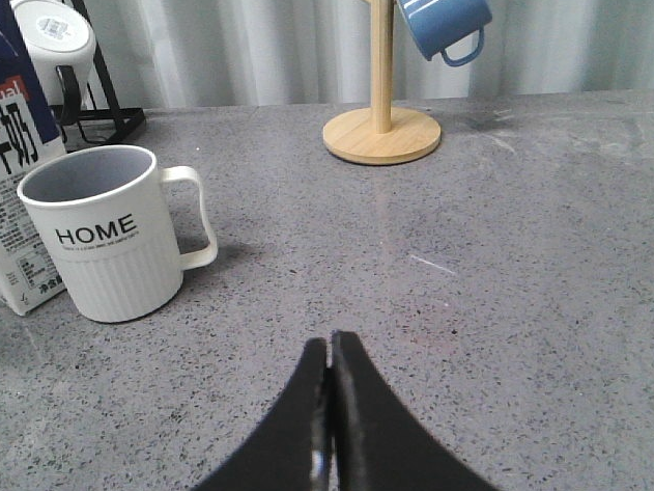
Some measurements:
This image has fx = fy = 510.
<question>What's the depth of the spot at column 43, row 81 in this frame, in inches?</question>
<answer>19.9 inches</answer>
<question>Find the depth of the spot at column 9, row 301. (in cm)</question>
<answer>35.4 centimetres</answer>
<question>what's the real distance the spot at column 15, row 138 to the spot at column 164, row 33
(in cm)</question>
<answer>40.1 centimetres</answer>
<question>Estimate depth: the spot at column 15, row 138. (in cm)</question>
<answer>33.0 centimetres</answer>
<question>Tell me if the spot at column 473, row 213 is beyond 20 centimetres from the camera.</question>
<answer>yes</answer>
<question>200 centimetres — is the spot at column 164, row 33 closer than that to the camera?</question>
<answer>yes</answer>
